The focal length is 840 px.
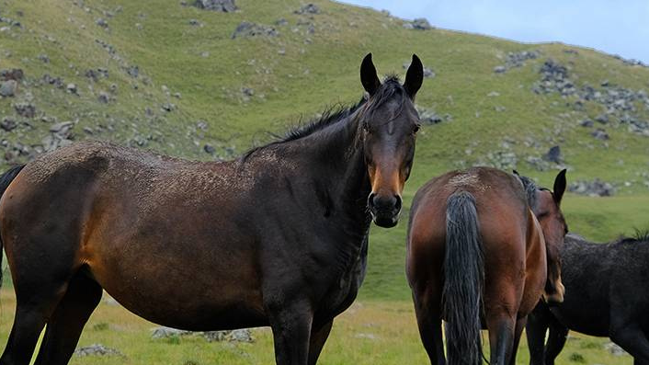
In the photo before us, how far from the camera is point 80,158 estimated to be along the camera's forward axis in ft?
26.3

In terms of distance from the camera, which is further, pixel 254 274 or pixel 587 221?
pixel 587 221

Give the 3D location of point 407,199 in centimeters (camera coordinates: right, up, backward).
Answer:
(564, -114, -5788)

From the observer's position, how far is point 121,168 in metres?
8.00

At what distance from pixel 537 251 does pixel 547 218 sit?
196cm

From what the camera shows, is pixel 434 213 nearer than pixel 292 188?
No

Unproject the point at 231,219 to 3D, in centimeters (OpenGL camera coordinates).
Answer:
(-84, -33, -755)

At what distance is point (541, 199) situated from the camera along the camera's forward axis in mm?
12693

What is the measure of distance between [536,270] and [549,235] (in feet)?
5.18

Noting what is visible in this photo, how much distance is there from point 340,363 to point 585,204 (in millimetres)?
48023

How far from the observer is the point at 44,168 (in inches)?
313

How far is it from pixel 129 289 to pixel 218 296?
841mm

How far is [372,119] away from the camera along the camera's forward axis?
7.24m

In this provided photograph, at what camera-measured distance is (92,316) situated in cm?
2516

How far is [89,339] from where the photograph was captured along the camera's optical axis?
64.2 ft

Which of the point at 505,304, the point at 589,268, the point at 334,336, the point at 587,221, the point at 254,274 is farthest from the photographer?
the point at 587,221

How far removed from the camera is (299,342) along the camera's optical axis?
714cm

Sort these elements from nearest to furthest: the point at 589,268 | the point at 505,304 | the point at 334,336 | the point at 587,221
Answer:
the point at 505,304 → the point at 589,268 → the point at 334,336 → the point at 587,221

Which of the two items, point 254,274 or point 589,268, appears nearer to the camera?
point 254,274

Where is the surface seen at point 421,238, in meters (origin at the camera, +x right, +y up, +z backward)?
(1.13, -0.66, -9.92)

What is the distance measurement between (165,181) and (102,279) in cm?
108

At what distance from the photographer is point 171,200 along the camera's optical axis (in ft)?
25.3

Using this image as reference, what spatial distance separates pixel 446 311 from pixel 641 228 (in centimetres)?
4653
